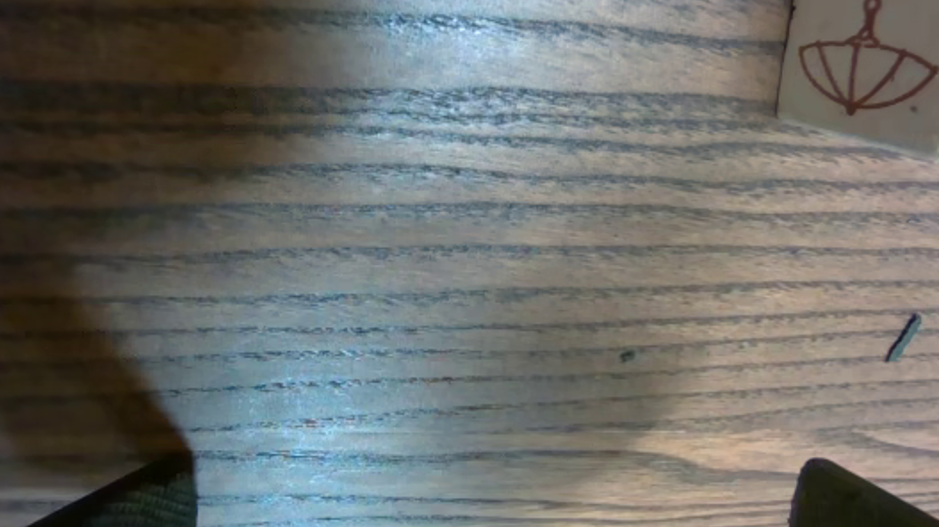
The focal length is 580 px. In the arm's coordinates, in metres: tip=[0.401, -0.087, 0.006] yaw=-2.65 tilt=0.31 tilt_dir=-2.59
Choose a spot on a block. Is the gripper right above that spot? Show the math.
Block: pixel (918, 43)
Spot straight below the gripper: (452, 425)
Gap right in the picture ≈ 0.055 m
Gap up in the picture ≈ 0.069 m
Picture right, in the arm's axes = (cos(yaw), sin(yaw)) = (cos(-2.65), sin(-2.65)) = (-0.882, -0.472)
Picture up, in the arm's axes = (-sin(yaw), cos(yaw)) = (0.472, -0.882)
Move = gap right * picture right + gap up * picture up = 0.055 * (-0.882, -0.472) + 0.069 * (0.472, -0.882) = (-0.016, -0.087) m
New position = tip + move = (0.401, -0.087) + (-0.016, -0.087) = (0.385, -0.174) m
Length of the move = sqrt((-0.016)^2 + (-0.087)^2) = 0.088 m
Lined up (within 0.02 m)? 0.088 >= 0.02, so no
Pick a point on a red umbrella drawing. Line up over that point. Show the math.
Red umbrella drawing: pixel (866, 75)
Spot straight below the gripper: (452, 425)
Gap right in the picture ≈ 0.056 m
Gap up in the picture ≈ 0.064 m
Picture right, in the arm's axes = (cos(yaw), sin(yaw)) = (cos(-2.65), sin(-2.65)) = (-0.882, -0.472)
Picture up, in the arm's axes = (-sin(yaw), cos(yaw)) = (0.472, -0.882)
Move = gap right * picture right + gap up * picture up = 0.056 * (-0.882, -0.472) + 0.064 * (0.472, -0.882) = (-0.019, -0.083) m
New position = tip + move = (0.401, -0.087) + (-0.019, -0.083) = (0.382, -0.170) m
Length of the move = sqrt((-0.019)^2 + (-0.083)^2) = 0.085 m
Lined up before the move (within 0.02 m)? 0.085 >= 0.02, so no
